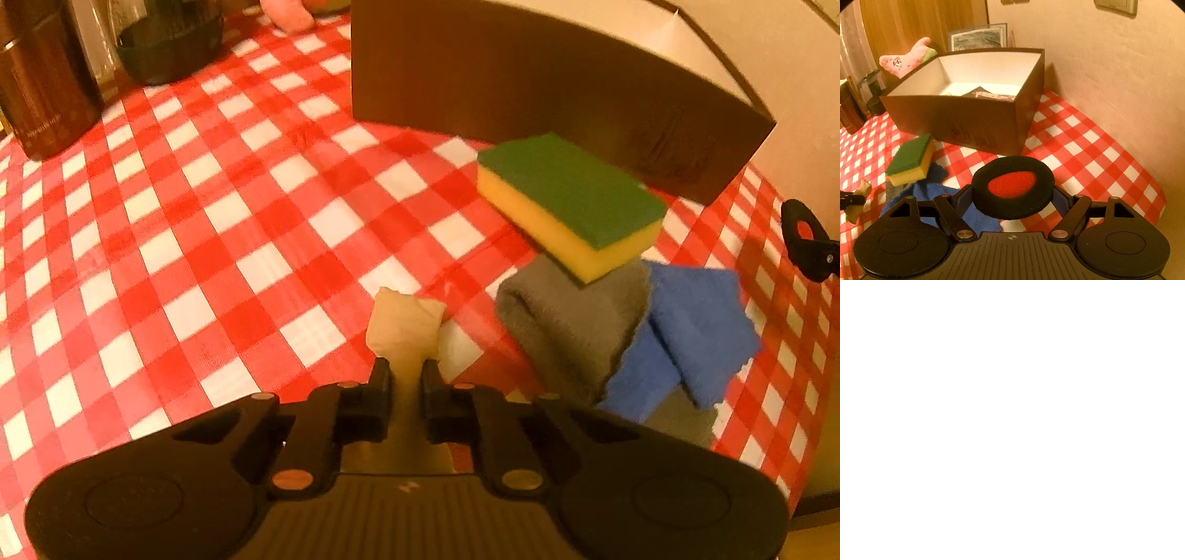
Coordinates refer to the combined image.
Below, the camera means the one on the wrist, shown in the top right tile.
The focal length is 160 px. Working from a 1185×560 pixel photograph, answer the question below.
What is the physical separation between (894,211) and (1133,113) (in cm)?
33.5

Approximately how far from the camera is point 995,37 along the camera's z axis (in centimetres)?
43.1

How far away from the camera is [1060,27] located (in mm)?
274

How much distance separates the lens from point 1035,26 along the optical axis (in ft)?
1.116

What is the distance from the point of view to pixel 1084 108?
33.7 cm

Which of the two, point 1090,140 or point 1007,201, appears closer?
point 1007,201

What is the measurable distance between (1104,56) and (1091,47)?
3.5cm

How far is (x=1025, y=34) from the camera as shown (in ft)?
1.296

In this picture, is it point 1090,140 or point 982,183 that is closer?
point 982,183

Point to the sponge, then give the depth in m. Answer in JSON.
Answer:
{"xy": [911, 160], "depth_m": 0.215}

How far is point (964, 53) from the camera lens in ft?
1.281

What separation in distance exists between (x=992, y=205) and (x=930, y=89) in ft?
1.487

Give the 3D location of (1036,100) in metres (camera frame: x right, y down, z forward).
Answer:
(0.049, -0.102, 0.325)

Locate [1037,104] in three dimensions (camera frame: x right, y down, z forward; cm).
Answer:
(5.7, -10.1, 35.3)

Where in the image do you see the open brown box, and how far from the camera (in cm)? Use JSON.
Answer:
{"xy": [969, 120], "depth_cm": 23.6}

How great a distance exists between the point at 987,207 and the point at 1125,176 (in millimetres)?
242

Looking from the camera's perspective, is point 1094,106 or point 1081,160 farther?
point 1094,106

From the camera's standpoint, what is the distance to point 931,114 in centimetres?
25.4

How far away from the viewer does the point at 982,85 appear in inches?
17.80
